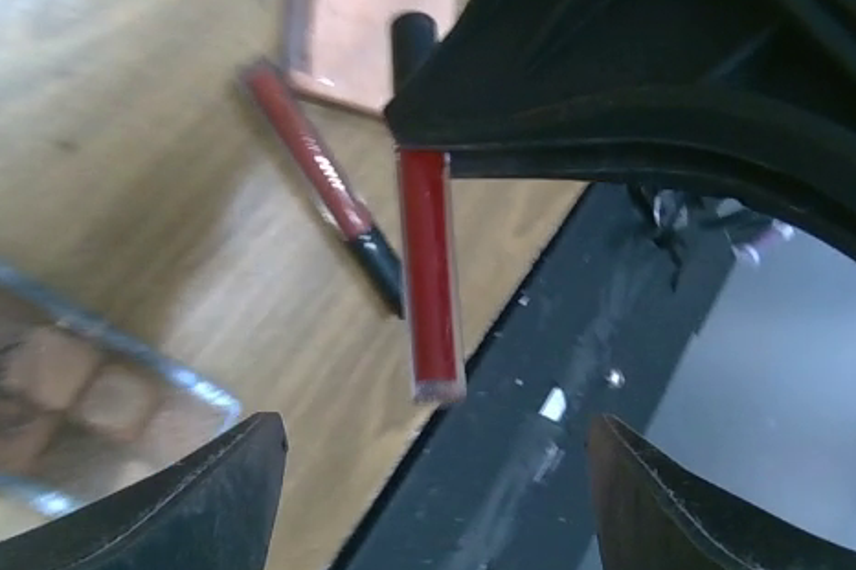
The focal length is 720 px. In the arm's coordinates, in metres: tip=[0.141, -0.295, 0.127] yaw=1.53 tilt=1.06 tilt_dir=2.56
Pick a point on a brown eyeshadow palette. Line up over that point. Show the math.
Brown eyeshadow palette: at (8, 388)
Spot straight below the gripper: (211, 389)
Gap right in the image ≈ -0.058 m
Gap up in the image ≈ 0.005 m
Image right, in the arm's axes = (cos(yaw), sin(yaw)) = (cos(1.53), sin(1.53)) = (0.041, 0.999)
Image up, in the arm's axes = (-sin(yaw), cos(yaw)) = (-0.999, 0.041)
Move = gap right * image right + gap up * image up = -0.058 * (0.041, 0.999) + 0.005 * (-0.999, 0.041) = (-0.007, -0.058) m
New position = tip + move = (0.141, -0.295) + (-0.007, -0.058) = (0.134, -0.353) m
Length of the move = sqrt((-0.007)^2 + (-0.058)^2) = 0.058 m
Lined up before the move (within 0.02 m)? 0.058 >= 0.02, so no
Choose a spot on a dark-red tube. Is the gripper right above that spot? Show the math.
Dark-red tube: at (428, 245)
Spot straight below the gripper: (211, 389)
Gap right in the image ≈ 0.013 m
Gap up in the image ≈ 0.040 m
Image right, in the arm's axes = (cos(yaw), sin(yaw)) = (cos(1.53), sin(1.53)) = (0.041, 0.999)
Image up, in the arm's axes = (-sin(yaw), cos(yaw)) = (-0.999, 0.041)
Move = gap right * image right + gap up * image up = 0.013 * (0.041, 0.999) + 0.040 * (-0.999, 0.041) = (-0.039, 0.015) m
New position = tip + move = (0.141, -0.295) + (-0.039, 0.015) = (0.102, -0.280) m
Length of the move = sqrt((-0.039)^2 + 0.015^2) = 0.042 m
Lined up (within 0.02 m)? 0.042 >= 0.02, so no
